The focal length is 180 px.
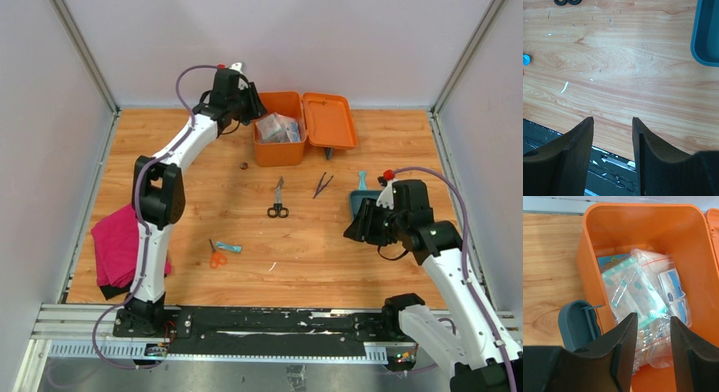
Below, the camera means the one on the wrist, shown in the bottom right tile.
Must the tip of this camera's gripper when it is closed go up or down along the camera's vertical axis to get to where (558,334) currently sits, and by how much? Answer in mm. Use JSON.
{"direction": "down", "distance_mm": 37}

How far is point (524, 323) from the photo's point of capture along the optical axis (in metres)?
0.255

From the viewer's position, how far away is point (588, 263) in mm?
190

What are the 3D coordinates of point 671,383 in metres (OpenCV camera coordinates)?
(0.066, 0.119, 0.224)

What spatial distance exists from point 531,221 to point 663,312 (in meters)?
0.223

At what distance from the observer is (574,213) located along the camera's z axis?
11.59 inches

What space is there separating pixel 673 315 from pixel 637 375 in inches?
4.01

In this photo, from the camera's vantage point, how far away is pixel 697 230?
0.226 metres

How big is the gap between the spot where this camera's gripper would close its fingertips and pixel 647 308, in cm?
9.6

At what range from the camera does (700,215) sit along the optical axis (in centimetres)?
21.3

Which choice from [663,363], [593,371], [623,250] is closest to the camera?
[593,371]

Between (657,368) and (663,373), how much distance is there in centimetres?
1.2

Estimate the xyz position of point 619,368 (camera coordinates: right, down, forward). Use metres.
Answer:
(-0.001, 0.032, 0.077)

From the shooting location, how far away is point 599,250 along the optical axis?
0.282m

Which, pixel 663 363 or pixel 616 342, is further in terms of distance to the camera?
pixel 663 363

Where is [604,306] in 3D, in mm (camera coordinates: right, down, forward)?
(-14, 11, 161)

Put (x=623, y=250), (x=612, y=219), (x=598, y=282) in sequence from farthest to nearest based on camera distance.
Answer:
1. (x=623, y=250)
2. (x=612, y=219)
3. (x=598, y=282)

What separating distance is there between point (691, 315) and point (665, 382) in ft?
0.365

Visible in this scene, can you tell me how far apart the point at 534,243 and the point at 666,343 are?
0.228 m

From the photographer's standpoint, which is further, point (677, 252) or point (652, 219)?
point (677, 252)

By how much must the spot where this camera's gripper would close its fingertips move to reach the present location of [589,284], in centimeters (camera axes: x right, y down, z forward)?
(-6.3, -3.1, 7.1)

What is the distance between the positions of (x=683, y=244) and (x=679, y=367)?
21.6cm

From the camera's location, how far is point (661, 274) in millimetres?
263

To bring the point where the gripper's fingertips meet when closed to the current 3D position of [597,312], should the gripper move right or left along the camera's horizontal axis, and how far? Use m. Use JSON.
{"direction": "left", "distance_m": 0.047}

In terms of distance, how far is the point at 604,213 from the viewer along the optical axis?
180 mm

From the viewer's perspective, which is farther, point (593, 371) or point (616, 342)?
point (616, 342)

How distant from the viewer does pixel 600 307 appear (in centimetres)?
16.2
